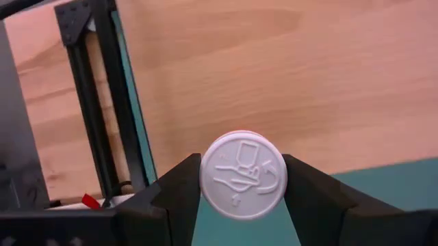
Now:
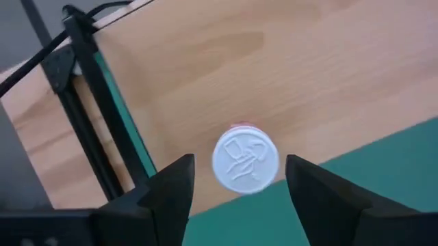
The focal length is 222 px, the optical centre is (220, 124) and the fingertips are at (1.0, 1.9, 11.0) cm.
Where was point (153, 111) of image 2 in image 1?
[159, 78]
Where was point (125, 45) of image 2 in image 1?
[144, 3]
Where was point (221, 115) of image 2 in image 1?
[233, 98]
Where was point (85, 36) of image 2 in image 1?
out of view
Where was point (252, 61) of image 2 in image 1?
[279, 44]
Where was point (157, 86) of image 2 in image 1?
[168, 52]
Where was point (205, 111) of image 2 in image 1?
[216, 90]
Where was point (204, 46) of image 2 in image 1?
[230, 18]
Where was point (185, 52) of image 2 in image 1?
[207, 20]
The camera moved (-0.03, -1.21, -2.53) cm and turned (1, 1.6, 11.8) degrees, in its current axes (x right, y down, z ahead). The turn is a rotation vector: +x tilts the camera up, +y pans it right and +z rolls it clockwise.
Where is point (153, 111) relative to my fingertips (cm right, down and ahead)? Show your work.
Match in image 1: (159, 78)
Lens distortion: small
Without the rotation = (159, 78) rotated by (-1, -1.6, -11.8) degrees = (145, 96)
Disparity in y = 96 - 111 = -15 px
Pixels from centre = 96 - 124 = -28 px
Depth = (focal length * move down - pixels from centre * move ahead) / disparity = (222 * (-1.21) - (-28) * (-2.53)) / (-15) = (-268.62 - 70.84) / (-15) = -339.46 / (-15) = 22.6 cm
Right of the camera = (x - centre x) * depth / focal length = (153 - 220) * 22.6 / 222 = -6.8 cm
Down from the camera = (y - centre y) * depth / focal length = (111 - 124) * 22.6 / 222 = -1.3 cm
From the fingertips = (right, down, depth) - fingertips = (-6.8, -1.3, 22.6) - (1.0, 1.9, 11.0) = (-7.8, -3.2, 11.6) cm
Between the fingers? no
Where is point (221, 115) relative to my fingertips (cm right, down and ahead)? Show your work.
Match in image 1: (233, 98)
Lens distortion: small
Without the rotation = (233, 98) rotated by (-1, -1.6, -11.8) degrees = (222, 100)
Disparity in y = 100 - 115 = -15 px
Pixels from centre = 100 - 124 = -24 px
Depth = (focal length * move down - pixels from centre * move ahead) / disparity = (222 * (-1.21) - (-24) * (-2.53)) / (-15) = (-268.62 - 60.72) / (-15) = -329.34 / (-15) = 22.0 cm
Right of the camera = (x - centre x) * depth / focal length = (221 - 220) * 22.0 / 222 = 0.1 cm
Down from the camera = (y - centre y) * depth / focal length = (115 - 124) * 22.0 / 222 = -0.9 cm
From the fingertips = (right, down, depth) - fingertips = (0.1, -0.9, 22.0) - (1.0, 1.9, 11.0) = (-0.9, -2.8, 11.0) cm
Between the fingers? no
